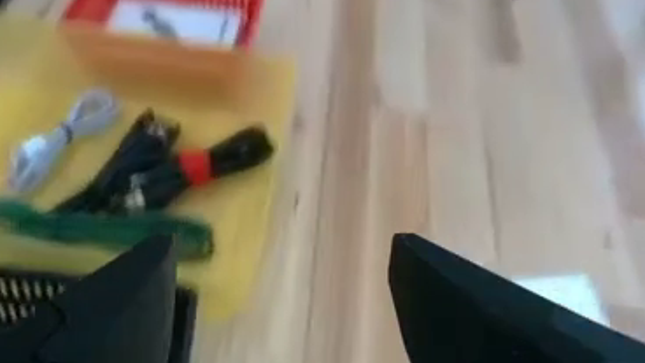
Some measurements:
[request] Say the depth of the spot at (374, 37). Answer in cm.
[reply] 53.2 centimetres.
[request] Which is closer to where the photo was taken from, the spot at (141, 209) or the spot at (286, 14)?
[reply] The spot at (141, 209).
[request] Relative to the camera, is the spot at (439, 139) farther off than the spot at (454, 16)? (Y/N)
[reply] N.
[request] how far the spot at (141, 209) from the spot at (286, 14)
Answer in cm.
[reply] 26.0 centimetres.
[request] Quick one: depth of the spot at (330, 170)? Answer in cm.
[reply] 43.0 centimetres.
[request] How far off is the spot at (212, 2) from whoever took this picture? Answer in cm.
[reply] 49.4 centimetres.
